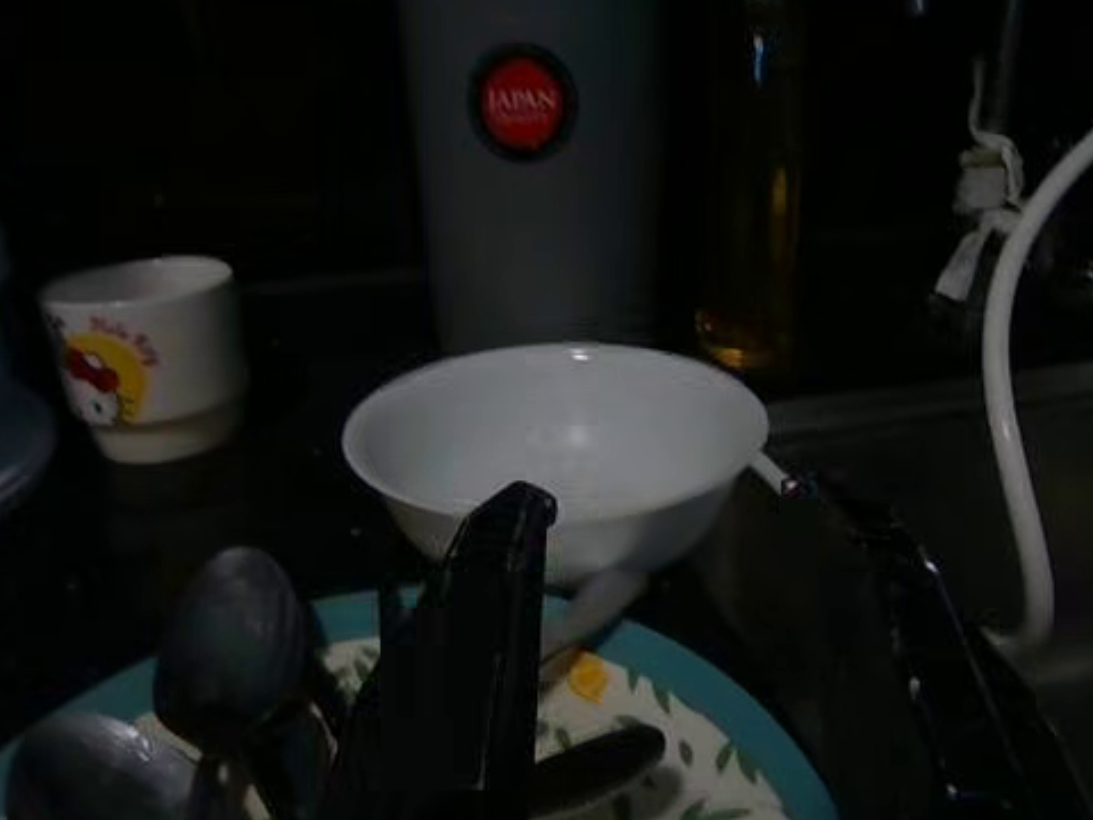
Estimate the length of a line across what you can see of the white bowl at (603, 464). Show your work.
Actual size ≈ 14.0 cm
Edges: (349, 464), (748, 464)
Size in the image = 748 − 349 = 399 px
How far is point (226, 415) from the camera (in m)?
0.448
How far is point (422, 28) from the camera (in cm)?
38.6
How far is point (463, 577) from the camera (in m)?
0.088
